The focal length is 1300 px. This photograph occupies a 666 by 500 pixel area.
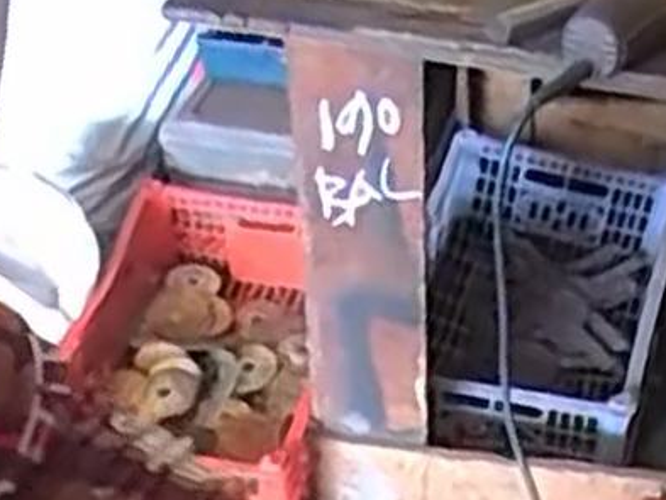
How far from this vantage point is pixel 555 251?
173.2 cm

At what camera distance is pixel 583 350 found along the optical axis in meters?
1.596

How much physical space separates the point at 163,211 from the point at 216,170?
0.278 feet

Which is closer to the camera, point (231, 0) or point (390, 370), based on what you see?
point (231, 0)

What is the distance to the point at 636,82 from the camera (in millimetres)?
1001

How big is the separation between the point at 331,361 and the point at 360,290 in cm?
9.5

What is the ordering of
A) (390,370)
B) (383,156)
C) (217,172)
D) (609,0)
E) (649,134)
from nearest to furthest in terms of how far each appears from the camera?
(609,0) < (383,156) < (390,370) < (217,172) < (649,134)

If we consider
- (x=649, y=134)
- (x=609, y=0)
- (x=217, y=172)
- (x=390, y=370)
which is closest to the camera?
(x=609, y=0)

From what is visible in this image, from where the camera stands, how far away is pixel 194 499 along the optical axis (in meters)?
0.358

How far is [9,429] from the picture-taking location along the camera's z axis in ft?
1.142

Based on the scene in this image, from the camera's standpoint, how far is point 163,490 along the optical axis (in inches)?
14.08

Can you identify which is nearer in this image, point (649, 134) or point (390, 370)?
point (390, 370)

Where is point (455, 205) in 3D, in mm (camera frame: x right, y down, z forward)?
(164, -60, 1748)

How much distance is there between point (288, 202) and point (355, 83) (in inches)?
22.52

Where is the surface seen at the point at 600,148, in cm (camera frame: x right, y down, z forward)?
(41.5, -16.0, 199.2)

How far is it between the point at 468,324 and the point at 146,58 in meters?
0.540

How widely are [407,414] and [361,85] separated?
39.4 cm

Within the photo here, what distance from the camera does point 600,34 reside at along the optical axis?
3.150 ft

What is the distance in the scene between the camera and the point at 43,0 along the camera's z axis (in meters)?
1.755

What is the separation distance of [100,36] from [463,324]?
0.597 meters

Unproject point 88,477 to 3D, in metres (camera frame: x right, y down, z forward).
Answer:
(-0.064, 0.060, 0.356)

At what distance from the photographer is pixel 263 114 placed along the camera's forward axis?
166.8 cm
